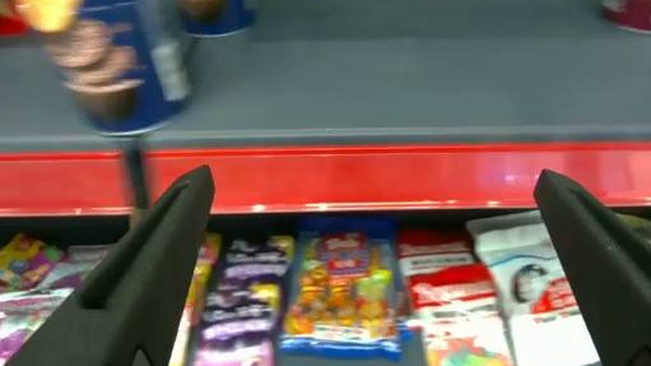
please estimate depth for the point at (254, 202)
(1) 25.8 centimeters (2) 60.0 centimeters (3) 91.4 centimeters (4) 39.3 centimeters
1
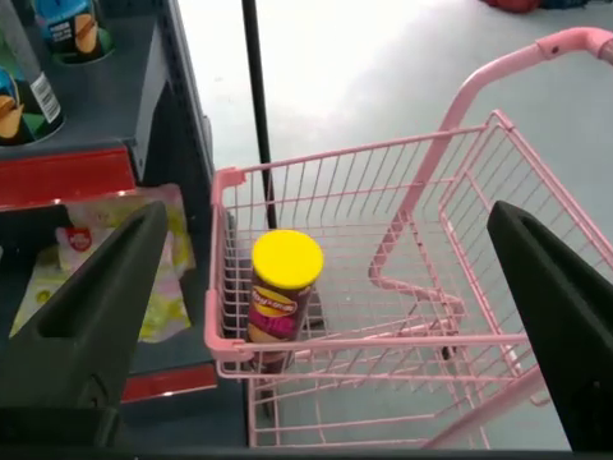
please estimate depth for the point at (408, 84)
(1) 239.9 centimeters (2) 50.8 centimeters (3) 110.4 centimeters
1
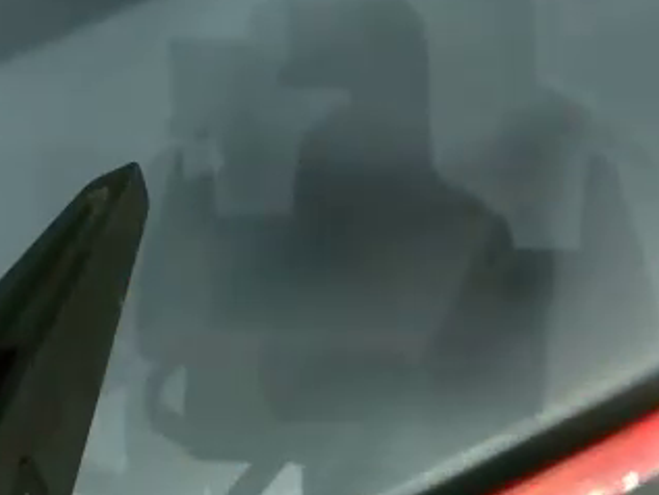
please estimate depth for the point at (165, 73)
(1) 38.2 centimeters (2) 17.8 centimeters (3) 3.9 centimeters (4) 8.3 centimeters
2
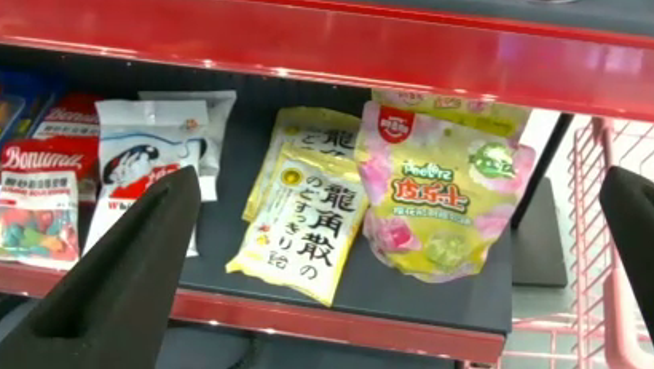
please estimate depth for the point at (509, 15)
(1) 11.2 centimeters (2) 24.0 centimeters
2
